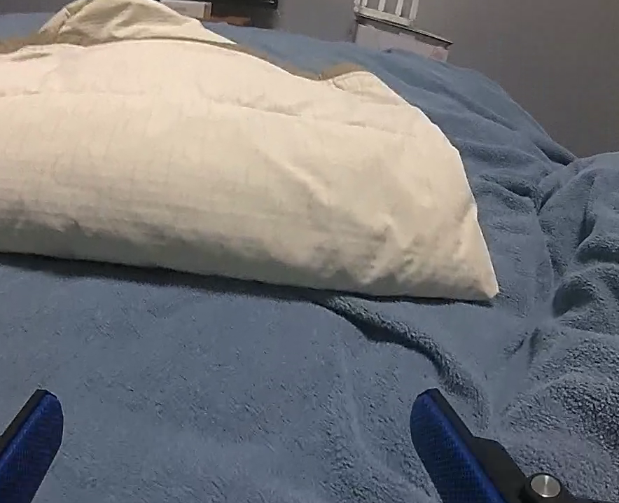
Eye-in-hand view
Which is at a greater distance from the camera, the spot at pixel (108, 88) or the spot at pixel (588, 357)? spot at pixel (108, 88)
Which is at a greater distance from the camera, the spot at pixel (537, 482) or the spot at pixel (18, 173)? spot at pixel (18, 173)
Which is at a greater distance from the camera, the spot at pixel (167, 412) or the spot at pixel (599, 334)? spot at pixel (599, 334)
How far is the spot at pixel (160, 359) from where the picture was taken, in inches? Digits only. 8.0
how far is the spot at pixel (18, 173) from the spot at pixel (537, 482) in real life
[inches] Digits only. 11.0
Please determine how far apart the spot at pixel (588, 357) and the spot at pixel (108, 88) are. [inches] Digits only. 13.8
